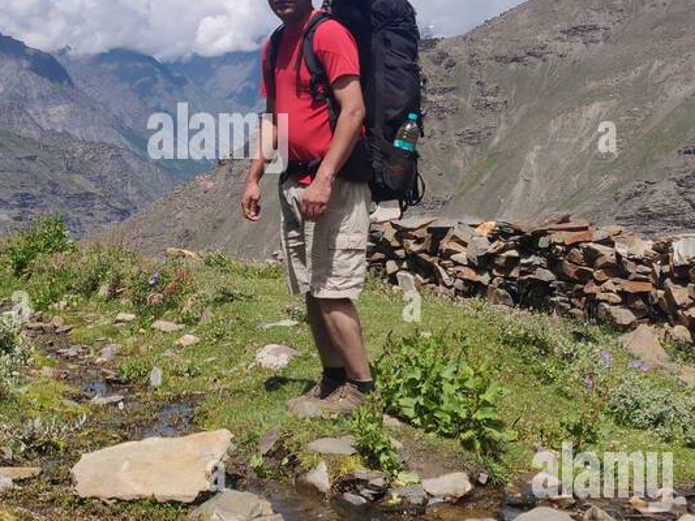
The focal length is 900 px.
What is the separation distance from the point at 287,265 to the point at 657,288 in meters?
8.20

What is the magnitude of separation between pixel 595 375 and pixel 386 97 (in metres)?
4.95

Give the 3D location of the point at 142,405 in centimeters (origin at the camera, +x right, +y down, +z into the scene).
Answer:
(-233, 165, 1011)

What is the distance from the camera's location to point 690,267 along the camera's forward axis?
1409cm

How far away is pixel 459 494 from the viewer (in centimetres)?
707

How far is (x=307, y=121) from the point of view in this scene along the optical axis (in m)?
7.75

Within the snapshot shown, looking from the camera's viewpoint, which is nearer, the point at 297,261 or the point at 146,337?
the point at 297,261

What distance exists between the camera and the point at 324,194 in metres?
7.38

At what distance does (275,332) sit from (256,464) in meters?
4.82

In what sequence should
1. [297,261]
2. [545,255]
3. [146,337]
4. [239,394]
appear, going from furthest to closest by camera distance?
[545,255]
[146,337]
[239,394]
[297,261]

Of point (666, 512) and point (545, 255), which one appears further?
point (545, 255)

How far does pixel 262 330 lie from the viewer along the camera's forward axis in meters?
12.6

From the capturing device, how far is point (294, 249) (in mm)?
8191

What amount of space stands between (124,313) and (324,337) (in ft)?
23.9

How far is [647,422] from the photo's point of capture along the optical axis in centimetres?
955

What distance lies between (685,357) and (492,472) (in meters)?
6.65

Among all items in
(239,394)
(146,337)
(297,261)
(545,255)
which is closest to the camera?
(297,261)

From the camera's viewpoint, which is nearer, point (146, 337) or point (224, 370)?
point (224, 370)

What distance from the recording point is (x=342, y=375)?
8788 millimetres

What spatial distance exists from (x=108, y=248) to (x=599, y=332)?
32.2 ft

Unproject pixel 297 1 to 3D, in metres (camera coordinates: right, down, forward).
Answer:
(-0.44, -2.29, 7.84)

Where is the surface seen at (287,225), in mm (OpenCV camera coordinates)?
(-558, -317, 8175)

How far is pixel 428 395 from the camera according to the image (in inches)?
326
